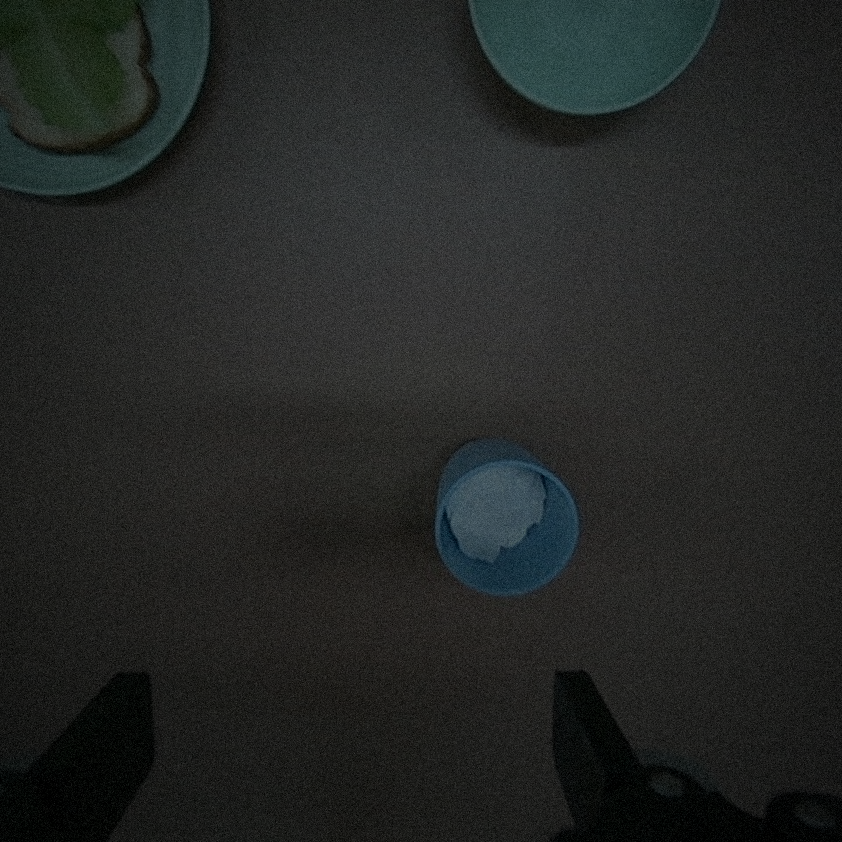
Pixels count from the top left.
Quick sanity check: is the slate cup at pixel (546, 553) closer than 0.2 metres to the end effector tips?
no
